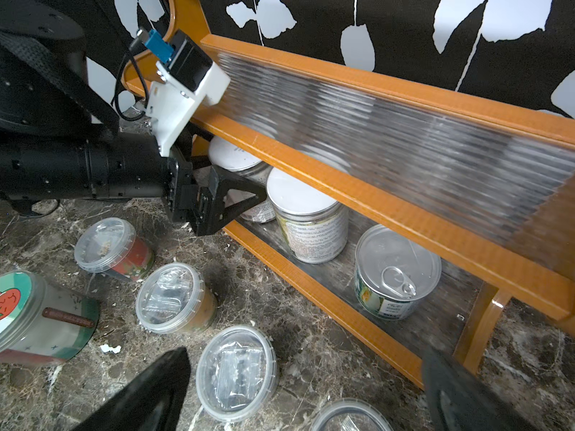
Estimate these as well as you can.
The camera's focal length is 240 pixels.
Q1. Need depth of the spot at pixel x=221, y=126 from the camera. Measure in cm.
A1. 24.2 cm.

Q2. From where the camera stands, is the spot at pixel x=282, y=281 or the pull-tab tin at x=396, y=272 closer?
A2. The pull-tab tin at x=396, y=272.

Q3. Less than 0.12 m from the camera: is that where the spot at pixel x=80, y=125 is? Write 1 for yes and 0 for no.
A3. 0

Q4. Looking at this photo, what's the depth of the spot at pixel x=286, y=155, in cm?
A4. 20.2 cm.

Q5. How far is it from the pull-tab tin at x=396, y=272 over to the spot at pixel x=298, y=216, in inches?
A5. 4.0 in.

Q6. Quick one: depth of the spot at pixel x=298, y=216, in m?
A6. 0.222 m.

